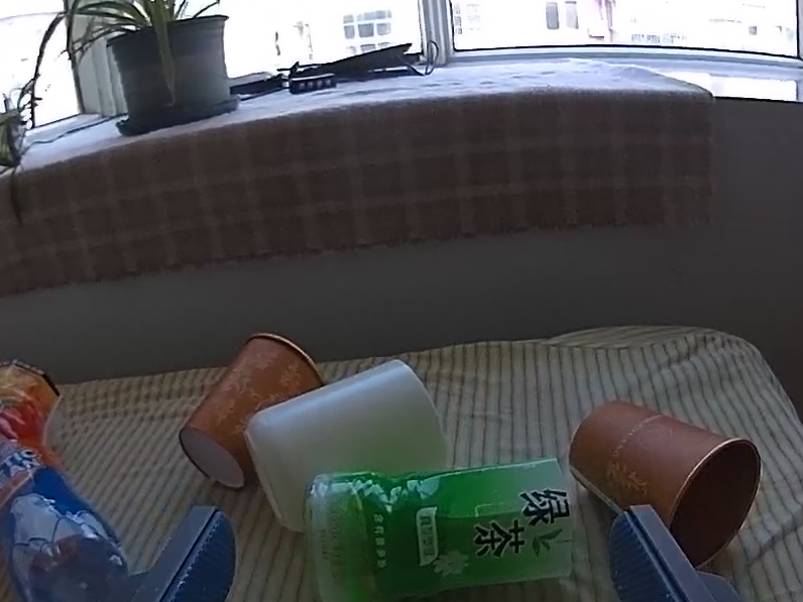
The maximum extent of the green tea bottle at x=381, y=536 is roughly 11.4 centimeters.
Edge to edge, the green tea bottle at x=381, y=536 spans 5.3 centimeters.
The picture puts the brown paper cup at x=634, y=455 at a depth of 28.3 centimeters.
The real-world distance between the brown paper cup at x=634, y=455 and the white cup at x=375, y=418 is approximately 13.2 centimeters.
